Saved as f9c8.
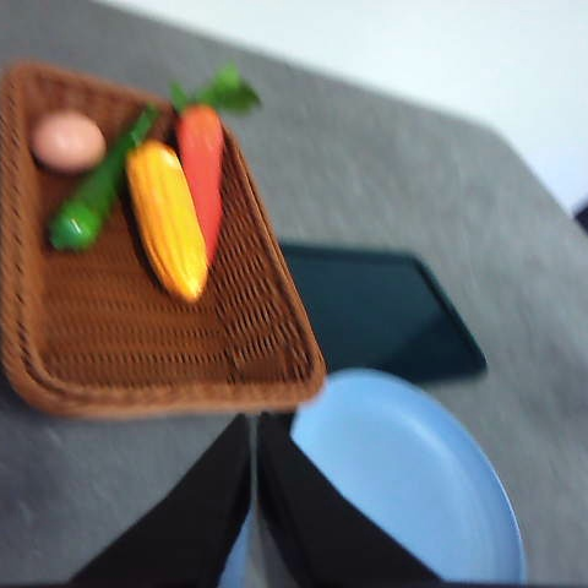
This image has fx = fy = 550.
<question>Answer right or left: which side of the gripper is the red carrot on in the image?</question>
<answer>left</answer>
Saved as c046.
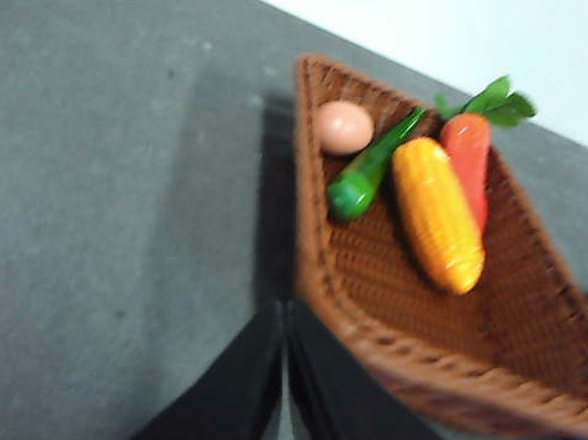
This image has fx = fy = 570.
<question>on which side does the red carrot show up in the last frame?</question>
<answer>right</answer>
